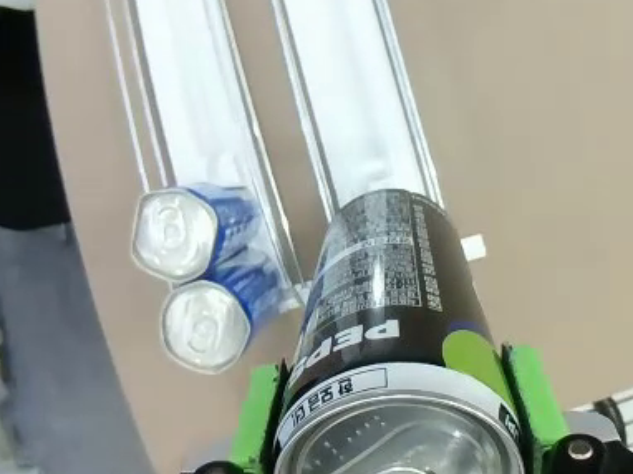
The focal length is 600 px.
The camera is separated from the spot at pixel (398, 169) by 44 centimetres.
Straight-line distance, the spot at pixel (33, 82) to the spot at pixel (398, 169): 81 centimetres.
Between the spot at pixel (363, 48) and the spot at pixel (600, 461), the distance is 39 centimetres.
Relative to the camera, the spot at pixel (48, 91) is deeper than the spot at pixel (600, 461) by 37 centimetres.
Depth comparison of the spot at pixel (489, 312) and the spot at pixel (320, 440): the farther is the spot at pixel (489, 312).
